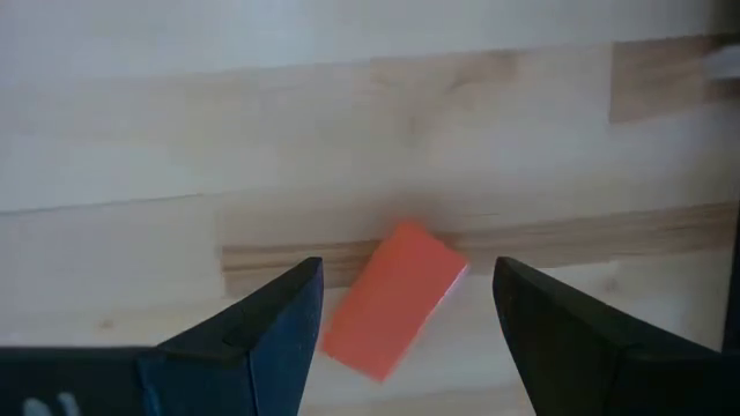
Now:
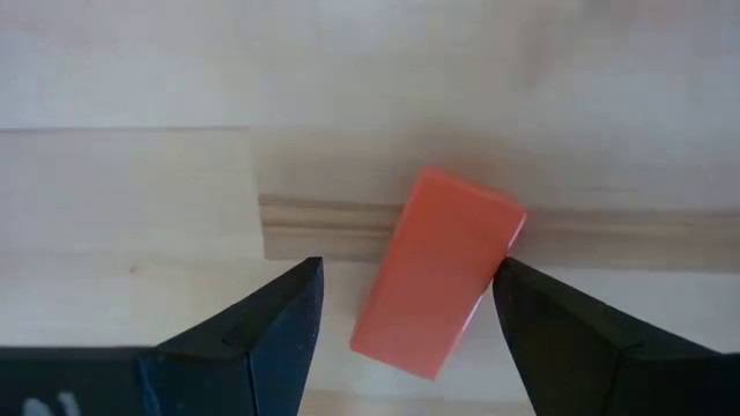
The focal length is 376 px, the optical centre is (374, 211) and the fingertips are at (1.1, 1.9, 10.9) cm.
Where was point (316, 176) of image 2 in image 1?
[269, 227]
